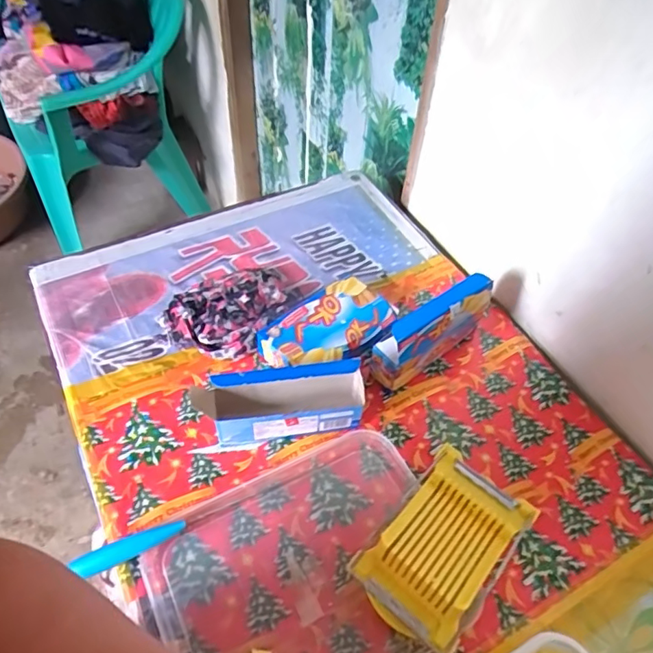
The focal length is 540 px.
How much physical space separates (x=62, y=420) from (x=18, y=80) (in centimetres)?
95.2

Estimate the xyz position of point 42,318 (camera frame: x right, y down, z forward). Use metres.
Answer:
(-0.399, -0.011, 0.752)

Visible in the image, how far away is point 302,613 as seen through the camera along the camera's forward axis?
21.46 inches

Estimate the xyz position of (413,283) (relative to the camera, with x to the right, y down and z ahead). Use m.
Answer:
(0.137, -0.067, 0.843)

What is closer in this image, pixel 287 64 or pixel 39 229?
pixel 287 64

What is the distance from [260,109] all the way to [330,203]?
29.36 inches

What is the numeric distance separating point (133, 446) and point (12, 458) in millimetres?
931

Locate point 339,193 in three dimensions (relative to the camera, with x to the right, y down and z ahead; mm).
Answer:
(24, -240, 968)

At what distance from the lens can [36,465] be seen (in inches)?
53.86

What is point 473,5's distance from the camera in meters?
0.696

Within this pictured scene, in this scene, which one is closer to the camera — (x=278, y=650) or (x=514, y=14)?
(x=278, y=650)

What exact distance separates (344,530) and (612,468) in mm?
343

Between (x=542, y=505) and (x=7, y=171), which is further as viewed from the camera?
(x=7, y=171)

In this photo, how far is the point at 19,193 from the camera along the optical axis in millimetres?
1721

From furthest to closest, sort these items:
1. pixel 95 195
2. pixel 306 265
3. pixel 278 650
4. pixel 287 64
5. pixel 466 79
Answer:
pixel 95 195
pixel 287 64
pixel 306 265
pixel 466 79
pixel 278 650

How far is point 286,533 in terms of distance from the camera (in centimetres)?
59.4

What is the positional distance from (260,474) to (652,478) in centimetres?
47.9

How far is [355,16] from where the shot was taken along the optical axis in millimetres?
1049

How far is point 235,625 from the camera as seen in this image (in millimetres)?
537

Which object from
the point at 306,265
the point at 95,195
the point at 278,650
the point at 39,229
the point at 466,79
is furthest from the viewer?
the point at 95,195

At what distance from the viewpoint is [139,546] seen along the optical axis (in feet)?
1.801

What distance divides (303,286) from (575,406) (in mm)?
421

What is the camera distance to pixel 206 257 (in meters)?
0.843
